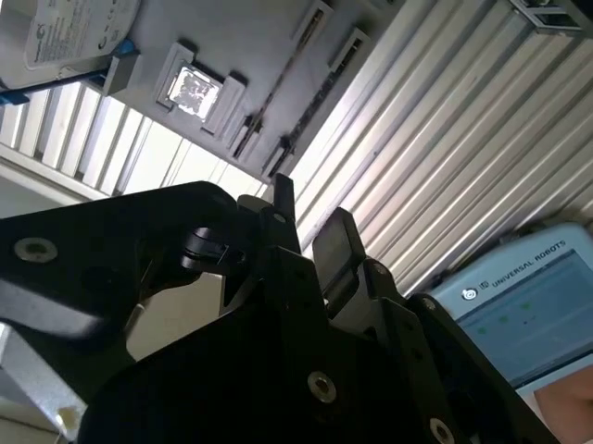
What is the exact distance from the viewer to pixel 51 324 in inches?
2.48

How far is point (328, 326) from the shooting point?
7.8cm

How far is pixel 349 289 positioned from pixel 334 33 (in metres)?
0.240

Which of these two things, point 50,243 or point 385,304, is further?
point 385,304

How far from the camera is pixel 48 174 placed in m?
0.365

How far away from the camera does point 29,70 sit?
19.9cm

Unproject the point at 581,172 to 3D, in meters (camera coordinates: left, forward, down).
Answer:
(-0.278, 0.353, -0.048)

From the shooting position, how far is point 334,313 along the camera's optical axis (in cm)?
12.3

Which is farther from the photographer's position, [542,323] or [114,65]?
[542,323]

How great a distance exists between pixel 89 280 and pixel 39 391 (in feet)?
0.067

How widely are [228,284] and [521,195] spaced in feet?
1.188

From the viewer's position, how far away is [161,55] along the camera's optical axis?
299 mm

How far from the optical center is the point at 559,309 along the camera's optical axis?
403 mm

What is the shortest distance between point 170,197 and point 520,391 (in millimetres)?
546

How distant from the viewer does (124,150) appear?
1.151 ft

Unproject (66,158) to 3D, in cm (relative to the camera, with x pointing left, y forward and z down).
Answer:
(22.5, 35.6, -6.2)

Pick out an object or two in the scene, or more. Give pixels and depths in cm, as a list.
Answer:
- holder (233,38): 29.2 cm

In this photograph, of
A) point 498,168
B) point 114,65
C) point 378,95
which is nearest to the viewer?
point 114,65
